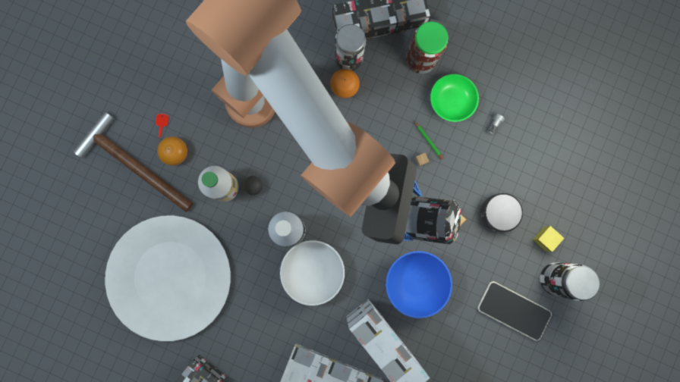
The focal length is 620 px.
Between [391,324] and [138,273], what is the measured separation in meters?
0.560

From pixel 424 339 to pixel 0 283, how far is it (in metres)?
0.927

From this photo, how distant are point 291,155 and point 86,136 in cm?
44.5

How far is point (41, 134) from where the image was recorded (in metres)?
1.367

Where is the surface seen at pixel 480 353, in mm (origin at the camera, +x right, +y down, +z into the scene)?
(304, 353, 1343)

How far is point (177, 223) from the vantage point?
1339 mm

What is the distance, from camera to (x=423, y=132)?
1.373m

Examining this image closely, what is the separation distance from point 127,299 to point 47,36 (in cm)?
61.5

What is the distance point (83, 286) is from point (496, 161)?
94.6 centimetres

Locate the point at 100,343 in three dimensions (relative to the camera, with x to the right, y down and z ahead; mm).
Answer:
(-515, 329, 1332)

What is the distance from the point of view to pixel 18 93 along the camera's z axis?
1.374 m

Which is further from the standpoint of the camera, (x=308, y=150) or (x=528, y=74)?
(x=528, y=74)

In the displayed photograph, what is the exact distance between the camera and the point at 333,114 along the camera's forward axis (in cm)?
73.1

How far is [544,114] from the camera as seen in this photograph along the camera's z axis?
1389 mm

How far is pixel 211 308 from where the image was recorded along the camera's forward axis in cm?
132.6

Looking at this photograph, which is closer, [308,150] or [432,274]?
[308,150]

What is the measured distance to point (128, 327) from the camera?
1315mm

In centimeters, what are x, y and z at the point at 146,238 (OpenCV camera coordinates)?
(-41.9, 10.3, 134.2)

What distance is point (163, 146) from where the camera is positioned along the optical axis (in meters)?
1.313

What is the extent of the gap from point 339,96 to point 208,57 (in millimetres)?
310
